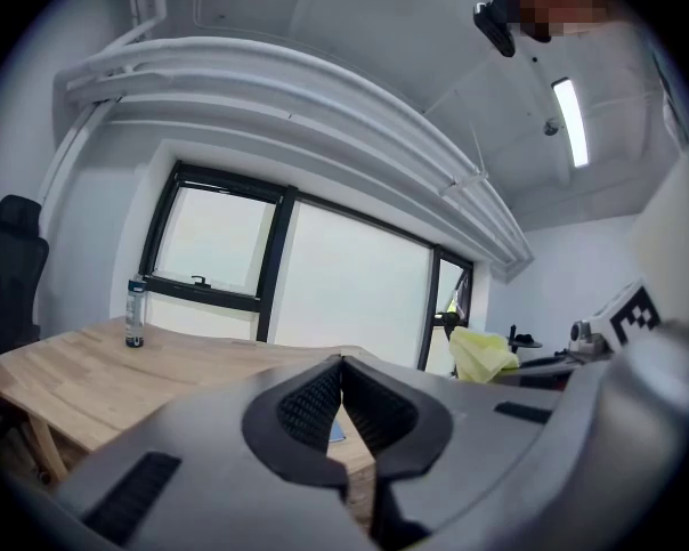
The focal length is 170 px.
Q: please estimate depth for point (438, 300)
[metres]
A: 2.054 metres
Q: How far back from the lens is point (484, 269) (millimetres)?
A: 2094 millimetres
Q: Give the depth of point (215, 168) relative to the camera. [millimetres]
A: 946 millimetres
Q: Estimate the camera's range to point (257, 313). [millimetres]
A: 1092 millimetres
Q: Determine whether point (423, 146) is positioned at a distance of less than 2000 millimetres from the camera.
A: yes
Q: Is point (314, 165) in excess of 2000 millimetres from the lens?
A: no
